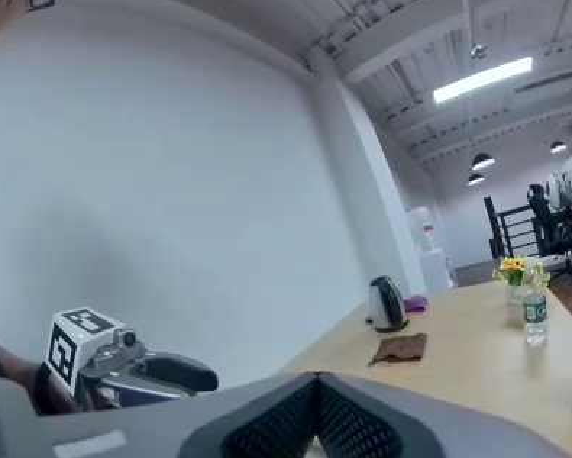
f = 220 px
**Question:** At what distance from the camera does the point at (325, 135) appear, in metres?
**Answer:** 1.77 m.

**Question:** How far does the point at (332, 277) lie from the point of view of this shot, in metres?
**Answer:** 1.23 m.

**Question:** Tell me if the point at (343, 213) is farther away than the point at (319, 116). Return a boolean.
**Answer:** False

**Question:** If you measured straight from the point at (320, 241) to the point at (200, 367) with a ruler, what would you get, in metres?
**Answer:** 1.10 m.

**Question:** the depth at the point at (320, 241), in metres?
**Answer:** 1.27 m.

